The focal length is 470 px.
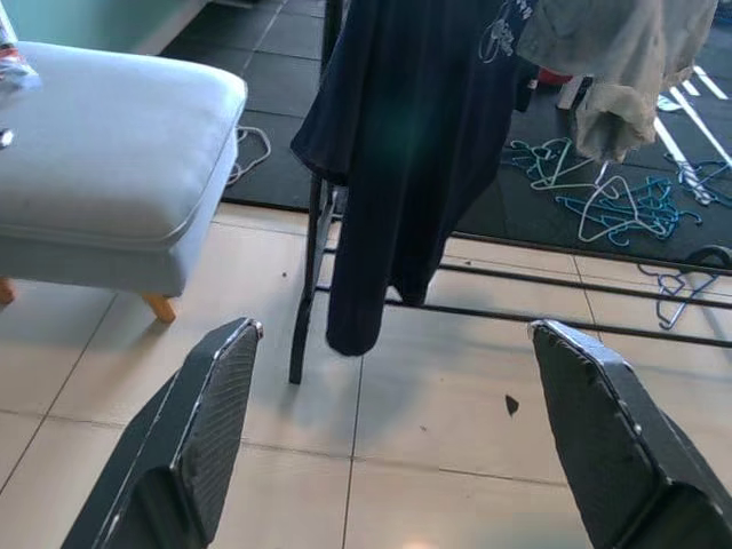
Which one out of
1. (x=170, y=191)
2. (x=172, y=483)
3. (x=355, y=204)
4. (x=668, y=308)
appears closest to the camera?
(x=172, y=483)

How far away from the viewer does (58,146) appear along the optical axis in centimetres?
70.5

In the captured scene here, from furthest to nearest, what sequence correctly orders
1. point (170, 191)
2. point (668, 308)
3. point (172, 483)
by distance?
1. point (668, 308)
2. point (170, 191)
3. point (172, 483)

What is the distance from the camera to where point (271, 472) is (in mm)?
764

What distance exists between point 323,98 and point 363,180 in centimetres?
9.7

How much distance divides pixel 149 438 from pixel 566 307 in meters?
1.127

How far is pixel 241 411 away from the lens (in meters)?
0.094

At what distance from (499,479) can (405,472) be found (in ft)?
0.557

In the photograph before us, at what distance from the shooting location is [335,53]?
45.1 centimetres

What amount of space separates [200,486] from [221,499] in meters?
0.010

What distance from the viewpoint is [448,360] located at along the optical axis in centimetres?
94.2

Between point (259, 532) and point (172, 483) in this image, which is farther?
point (259, 532)

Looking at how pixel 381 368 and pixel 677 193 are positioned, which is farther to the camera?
pixel 677 193

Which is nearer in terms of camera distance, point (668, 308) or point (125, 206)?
point (125, 206)

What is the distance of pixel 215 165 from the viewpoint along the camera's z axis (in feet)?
2.696

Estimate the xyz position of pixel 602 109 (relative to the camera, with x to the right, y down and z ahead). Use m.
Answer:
(0.238, -0.165, 0.466)

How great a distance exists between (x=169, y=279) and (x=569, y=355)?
0.799 m

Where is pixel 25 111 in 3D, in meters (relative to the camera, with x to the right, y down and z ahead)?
(-0.556, -0.260, 0.749)

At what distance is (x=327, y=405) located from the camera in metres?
0.850

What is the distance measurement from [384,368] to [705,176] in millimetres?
1341

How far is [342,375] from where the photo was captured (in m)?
0.888

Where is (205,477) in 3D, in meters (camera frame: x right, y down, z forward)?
(-0.026, 0.033, 0.074)

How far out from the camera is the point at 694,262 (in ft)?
3.909
